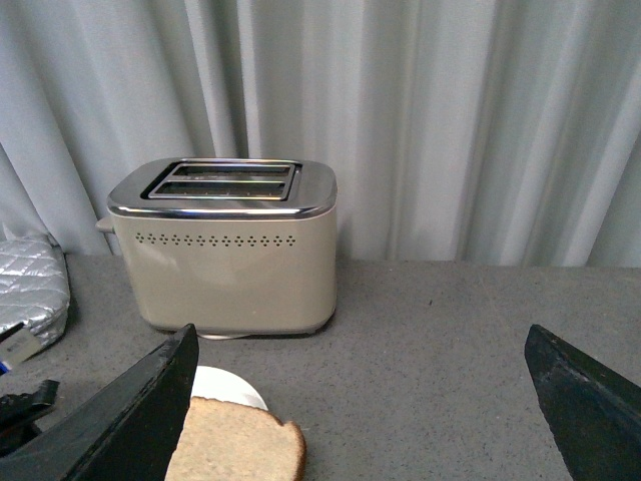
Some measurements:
Write the position of the bread relative to the camera as x, y, z, in cm, using the axes x forward, y right, z up. (34.0, -7.6, -16.8)
camera frame is x forward, y right, z up. where is the toaster, in cm? (41.5, -9.7, 0.6)
